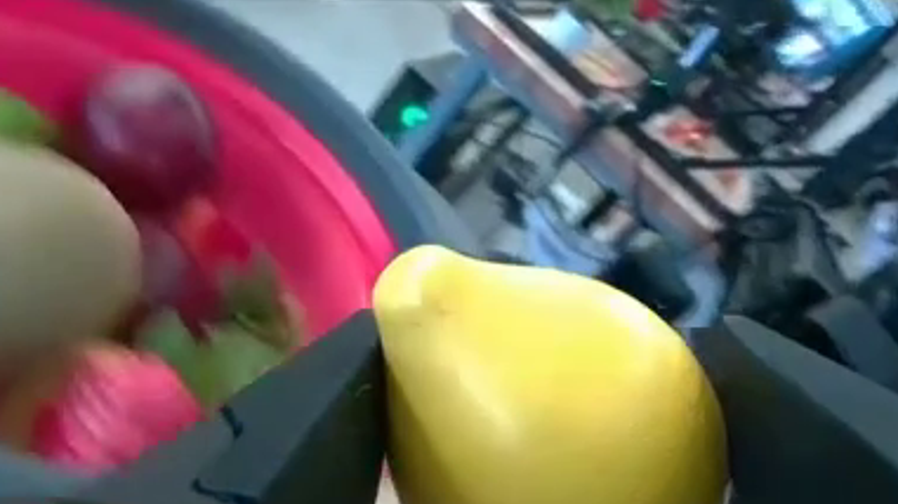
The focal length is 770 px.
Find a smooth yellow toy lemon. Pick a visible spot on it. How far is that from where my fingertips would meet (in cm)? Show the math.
Where the fingertips would meet: pixel (554, 362), depth ≈ 11.0 cm
Smooth yellow toy lemon: pixel (559, 467), depth ≈ 8.3 cm
Ahead = object depth - fingertip depth = 8.3 - 11.0 = -2.7 cm
Right of the fingertips ≈ -0.2 cm
Down from the fingertips ≈ 0.7 cm
Total distance = √(ahead² + right² + down²) = √((-2.7)² + (-0.2)² + 0.7²) = 2.8 cm
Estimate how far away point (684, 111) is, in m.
1.875
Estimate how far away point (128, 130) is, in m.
0.218
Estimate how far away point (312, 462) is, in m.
0.072
